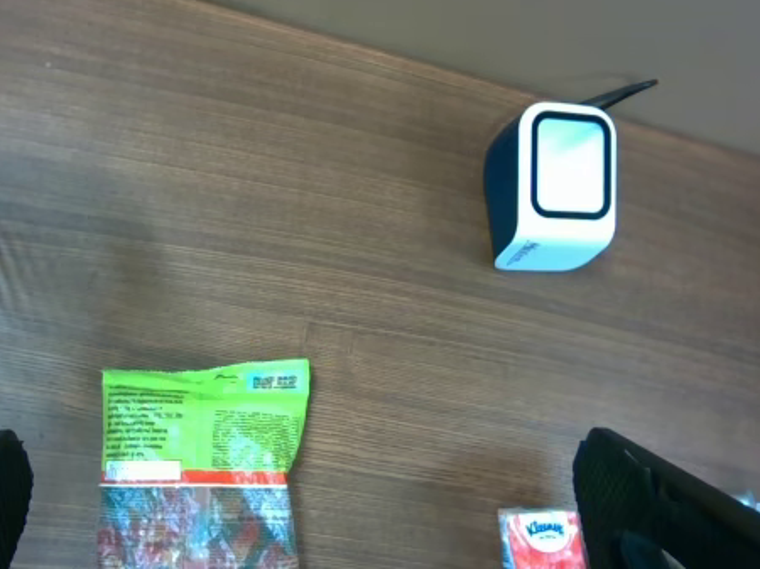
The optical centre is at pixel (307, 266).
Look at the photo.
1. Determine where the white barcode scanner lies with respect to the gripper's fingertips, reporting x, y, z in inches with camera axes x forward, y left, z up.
(13.1, -7.7, 4.5)
